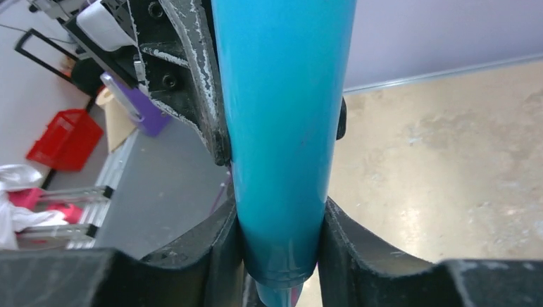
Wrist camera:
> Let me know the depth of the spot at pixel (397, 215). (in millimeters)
533
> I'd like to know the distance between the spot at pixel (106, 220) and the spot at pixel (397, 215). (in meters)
0.702
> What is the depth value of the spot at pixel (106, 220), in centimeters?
79.5
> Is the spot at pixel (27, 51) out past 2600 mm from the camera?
Nope
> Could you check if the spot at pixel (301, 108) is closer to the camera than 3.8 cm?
Nope
